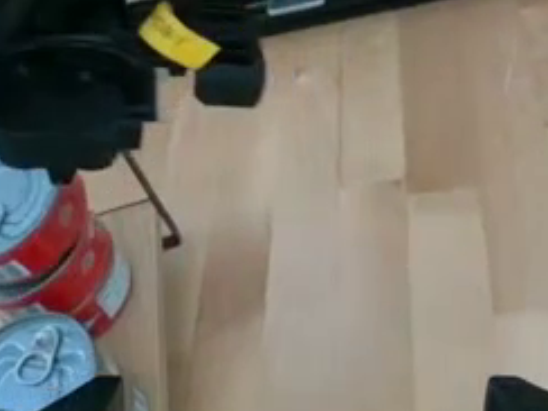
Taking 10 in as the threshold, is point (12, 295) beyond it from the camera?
Yes
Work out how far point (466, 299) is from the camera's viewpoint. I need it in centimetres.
43.1 cm
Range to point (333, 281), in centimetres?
46.6 cm
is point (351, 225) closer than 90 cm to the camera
Yes
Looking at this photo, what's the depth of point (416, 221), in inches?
18.8 in
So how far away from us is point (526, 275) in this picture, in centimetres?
43.0 cm
